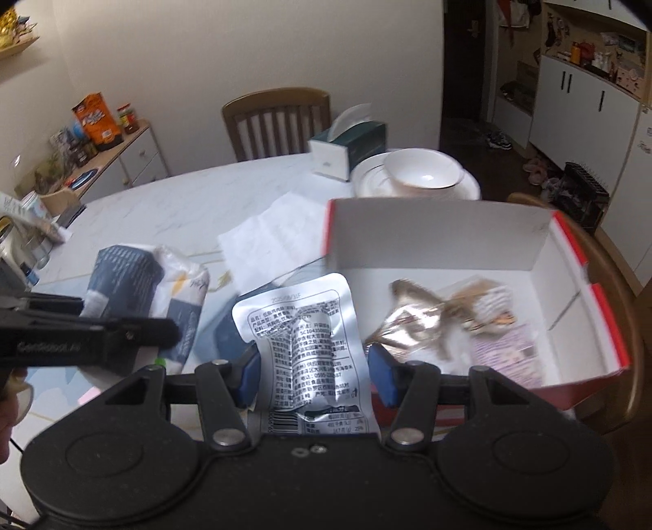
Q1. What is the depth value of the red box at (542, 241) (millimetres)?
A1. 311

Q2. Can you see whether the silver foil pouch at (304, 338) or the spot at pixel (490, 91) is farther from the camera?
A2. spot at pixel (490, 91)

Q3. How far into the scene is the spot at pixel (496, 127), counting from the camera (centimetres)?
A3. 232

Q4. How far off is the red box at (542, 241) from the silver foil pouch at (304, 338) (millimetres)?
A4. 346

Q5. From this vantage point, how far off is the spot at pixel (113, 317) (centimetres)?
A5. 15

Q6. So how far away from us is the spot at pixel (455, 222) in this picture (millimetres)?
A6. 320

